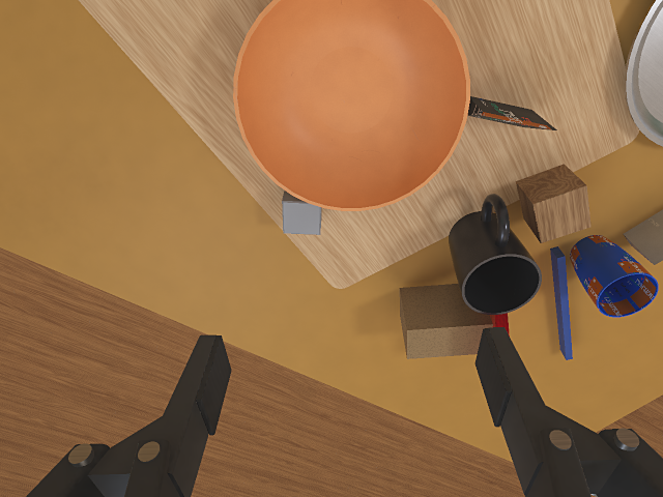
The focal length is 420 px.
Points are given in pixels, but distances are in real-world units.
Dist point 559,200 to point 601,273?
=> 9.4 centimeters.
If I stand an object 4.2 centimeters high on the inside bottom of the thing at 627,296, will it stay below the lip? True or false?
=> True.
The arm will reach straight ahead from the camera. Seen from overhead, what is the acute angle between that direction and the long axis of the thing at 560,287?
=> 23°.
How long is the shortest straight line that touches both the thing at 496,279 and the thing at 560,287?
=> 5.3 centimeters.
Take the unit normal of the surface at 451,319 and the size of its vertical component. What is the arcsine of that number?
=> 0°.
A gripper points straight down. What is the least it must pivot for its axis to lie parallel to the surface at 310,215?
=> 90°.
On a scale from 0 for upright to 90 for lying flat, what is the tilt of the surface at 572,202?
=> 90°.
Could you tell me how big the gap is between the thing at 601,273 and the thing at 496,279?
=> 6.7 centimeters.
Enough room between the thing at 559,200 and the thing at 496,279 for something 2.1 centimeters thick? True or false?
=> False.
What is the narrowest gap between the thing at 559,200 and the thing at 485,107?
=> 5.1 centimeters.
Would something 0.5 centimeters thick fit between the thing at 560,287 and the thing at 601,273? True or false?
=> True.
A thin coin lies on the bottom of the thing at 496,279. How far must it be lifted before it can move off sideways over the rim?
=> 7.3 centimeters.
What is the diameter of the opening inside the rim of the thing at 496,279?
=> 6.6 centimeters.
